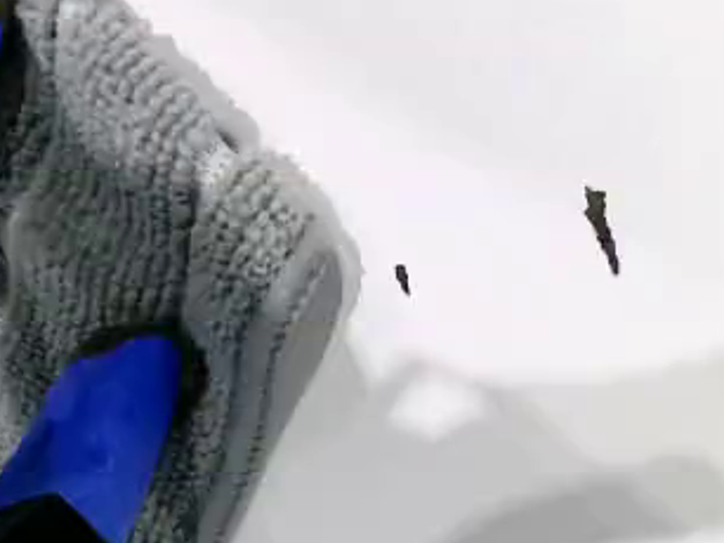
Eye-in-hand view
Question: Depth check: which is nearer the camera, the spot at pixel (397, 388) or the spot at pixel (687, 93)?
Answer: spot at pixel (687, 93)

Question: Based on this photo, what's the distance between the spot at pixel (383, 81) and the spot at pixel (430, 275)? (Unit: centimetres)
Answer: 2.3

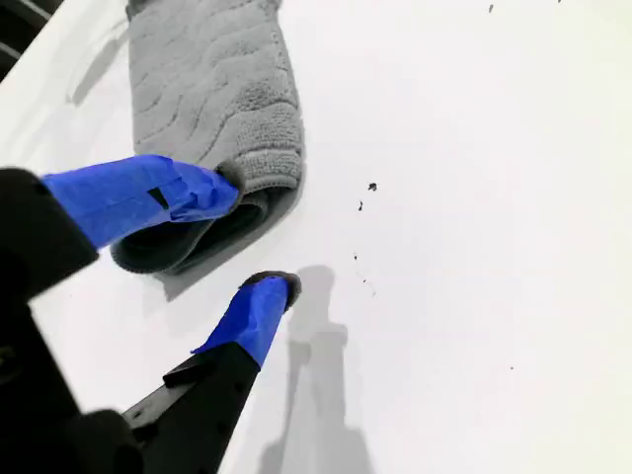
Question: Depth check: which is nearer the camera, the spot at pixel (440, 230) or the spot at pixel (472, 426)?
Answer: spot at pixel (472, 426)

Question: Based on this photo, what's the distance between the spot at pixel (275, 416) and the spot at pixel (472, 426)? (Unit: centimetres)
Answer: 7.3

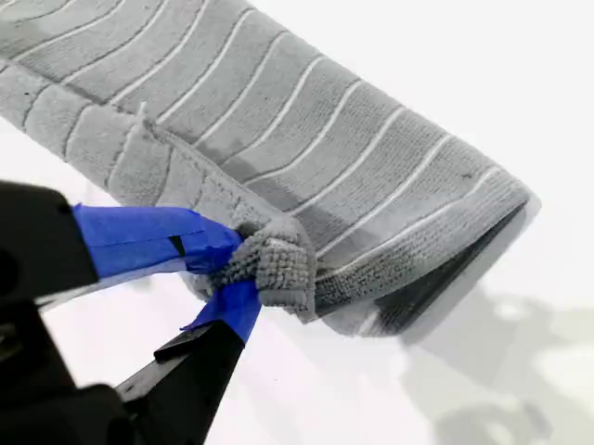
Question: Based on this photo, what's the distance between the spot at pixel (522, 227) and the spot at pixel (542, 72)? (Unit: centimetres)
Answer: 6.3

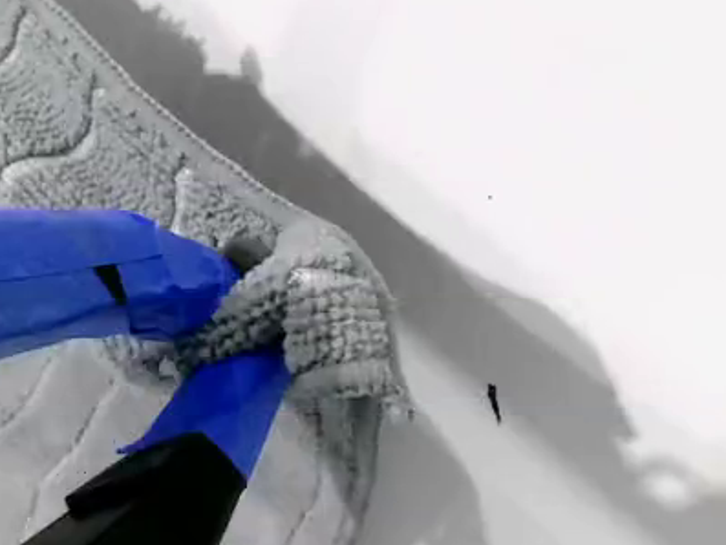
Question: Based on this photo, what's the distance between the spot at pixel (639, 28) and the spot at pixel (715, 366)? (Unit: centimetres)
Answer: 6.4

